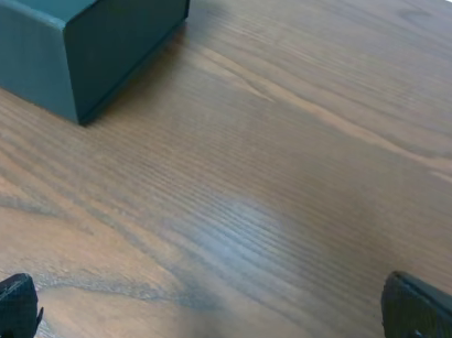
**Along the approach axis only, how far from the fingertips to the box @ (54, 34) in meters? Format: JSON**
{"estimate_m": 0.146}

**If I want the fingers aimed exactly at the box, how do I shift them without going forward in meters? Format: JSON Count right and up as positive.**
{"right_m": -0.087, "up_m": 0.057}

